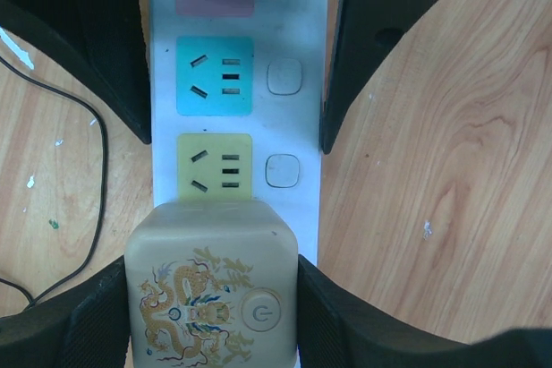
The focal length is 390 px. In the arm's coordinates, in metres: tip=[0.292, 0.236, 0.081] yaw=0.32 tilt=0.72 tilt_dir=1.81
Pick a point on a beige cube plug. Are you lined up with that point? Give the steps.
Beige cube plug: at (210, 250)
Spot straight below the gripper: (214, 263)
Offset right in the image ~ -0.002 m
Offset up in the image ~ 0.012 m
Image right, in the arm's axes = (cos(yaw), sin(yaw)) = (cos(0.32), sin(0.32)) = (0.949, 0.315)
Image up, in the arm's axes = (-sin(yaw), cos(yaw)) = (-0.315, 0.949)
Move = offset right * image right + offset up * image up = -0.002 * (0.949, 0.315) + 0.012 * (-0.315, 0.949) = (-0.006, 0.011) m
Target = tip + move = (0.292, 0.236) + (-0.006, 0.011) = (0.286, 0.247) m
Distance to move = sqrt((-0.006)**2 + 0.011**2) = 0.013 m
Lined up (within 0.02 m)? 0.013 < 0.02, so yes
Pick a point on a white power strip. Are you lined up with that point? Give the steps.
White power strip: at (266, 106)
Spot straight below the gripper: (214, 263)
Offset right in the image ~ 0.024 m
Offset up in the image ~ 0.063 m
Image right, in the arm's axes = (cos(yaw), sin(yaw)) = (cos(0.32), sin(0.32)) = (0.949, 0.315)
Image up, in the arm's axes = (-sin(yaw), cos(yaw)) = (-0.315, 0.949)
Move = offset right * image right + offset up * image up = 0.024 * (0.949, 0.315) + 0.063 * (-0.315, 0.949) = (0.003, 0.067) m
Target = tip + move = (0.292, 0.236) + (0.003, 0.067) = (0.295, 0.303) m
Distance to move = sqrt(0.003**2 + 0.067**2) = 0.067 m
Lined up (within 0.02 m)? 0.067 >= 0.02, so no
